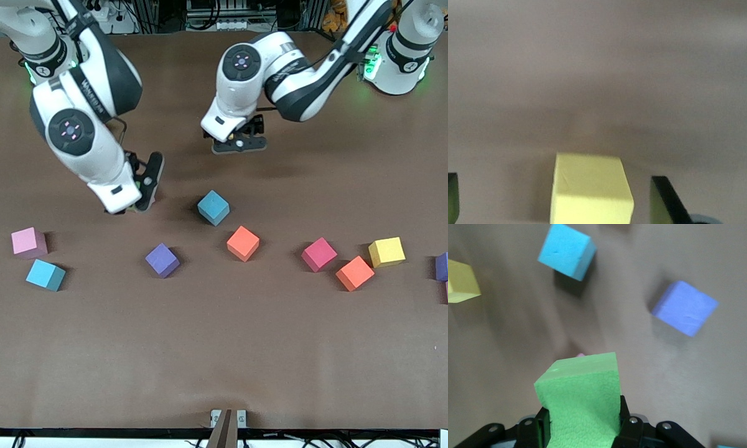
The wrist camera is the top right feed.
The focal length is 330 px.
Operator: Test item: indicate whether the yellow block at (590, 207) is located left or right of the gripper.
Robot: right
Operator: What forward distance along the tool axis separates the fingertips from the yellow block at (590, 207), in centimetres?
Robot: 7.3
